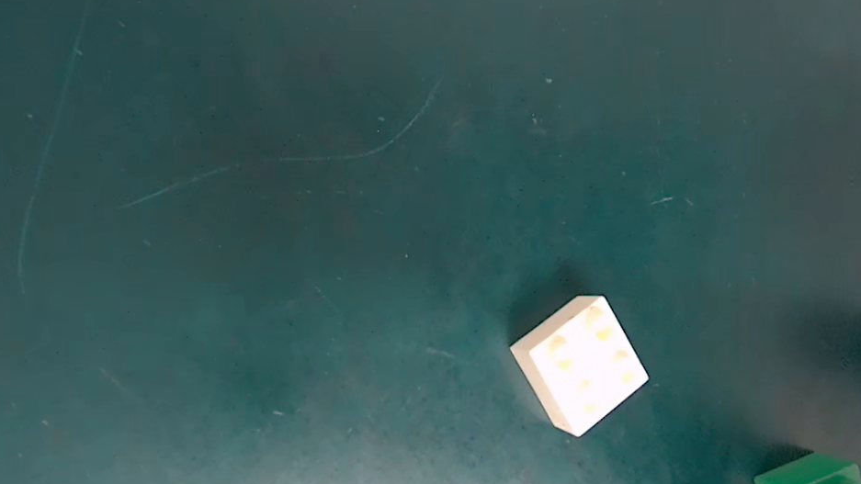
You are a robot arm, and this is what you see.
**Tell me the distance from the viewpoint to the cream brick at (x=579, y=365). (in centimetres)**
Around 19.8 centimetres.

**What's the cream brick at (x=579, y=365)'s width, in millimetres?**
About 35 millimetres.

